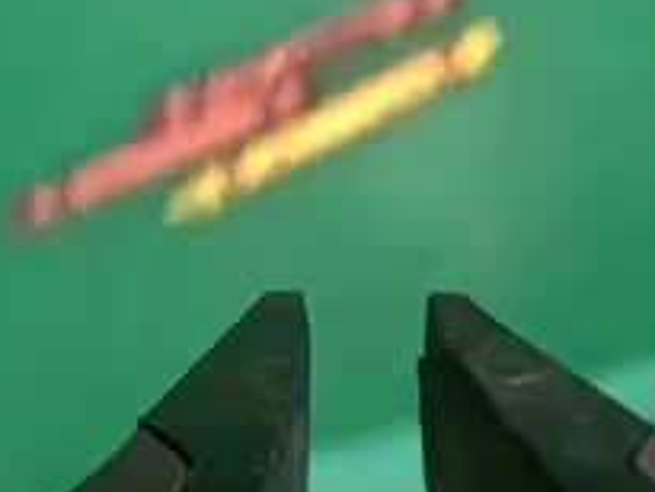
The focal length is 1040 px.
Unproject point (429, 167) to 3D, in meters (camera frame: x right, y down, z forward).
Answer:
(0.024, -0.019, 0.254)

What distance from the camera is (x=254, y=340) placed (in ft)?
0.304

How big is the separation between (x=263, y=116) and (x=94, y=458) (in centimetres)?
10.0

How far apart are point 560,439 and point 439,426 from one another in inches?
0.93

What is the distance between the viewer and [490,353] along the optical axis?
0.091 meters

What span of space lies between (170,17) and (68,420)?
11.0cm

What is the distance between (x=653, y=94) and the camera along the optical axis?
9.52 inches

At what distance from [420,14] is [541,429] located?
0.616 feet

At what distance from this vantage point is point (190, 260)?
10.56 inches

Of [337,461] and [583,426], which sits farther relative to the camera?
[337,461]

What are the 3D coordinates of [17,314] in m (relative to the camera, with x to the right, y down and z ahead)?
(-0.084, 0.018, 0.280)

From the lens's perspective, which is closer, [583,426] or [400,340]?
[583,426]

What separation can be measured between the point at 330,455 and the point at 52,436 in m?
0.076

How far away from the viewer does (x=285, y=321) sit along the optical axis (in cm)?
9.8

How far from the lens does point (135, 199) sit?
0.271 meters

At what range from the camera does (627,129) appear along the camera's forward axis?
24.3 centimetres

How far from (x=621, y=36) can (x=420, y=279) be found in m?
0.074

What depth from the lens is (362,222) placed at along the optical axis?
0.258 meters

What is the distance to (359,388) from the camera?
0.258m

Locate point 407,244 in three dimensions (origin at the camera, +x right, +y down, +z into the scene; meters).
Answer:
(0.019, -0.001, 0.255)
